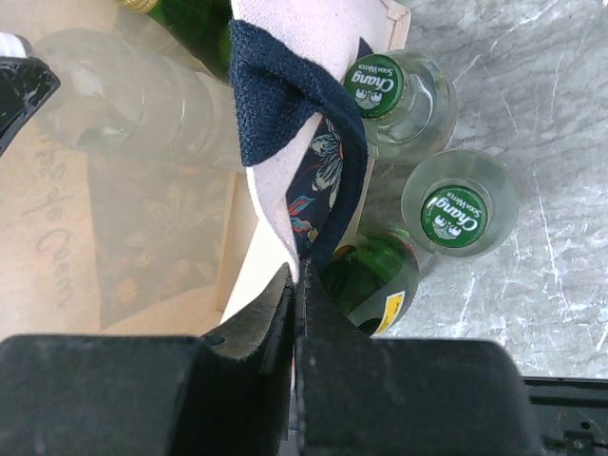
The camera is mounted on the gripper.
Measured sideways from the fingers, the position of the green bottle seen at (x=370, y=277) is 0.043 m right.
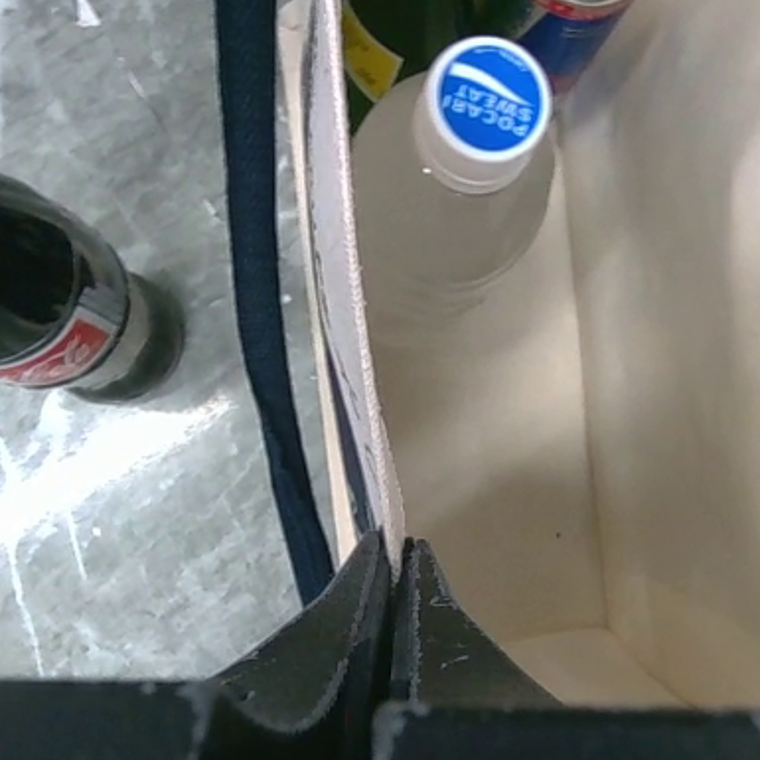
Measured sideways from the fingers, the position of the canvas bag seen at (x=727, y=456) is 0.108 m right.
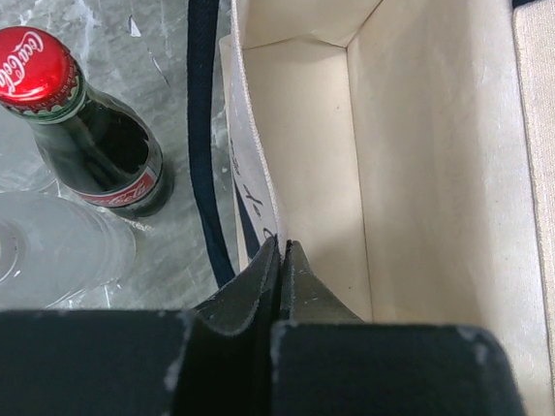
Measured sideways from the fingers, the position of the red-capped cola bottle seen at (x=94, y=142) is 0.088 m left.
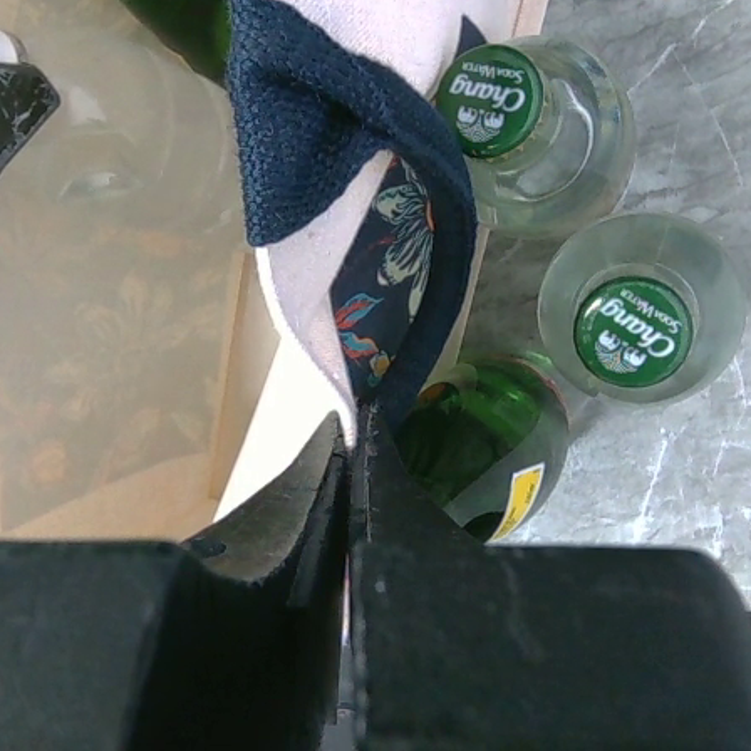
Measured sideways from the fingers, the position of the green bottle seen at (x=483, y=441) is 0.043 m right.
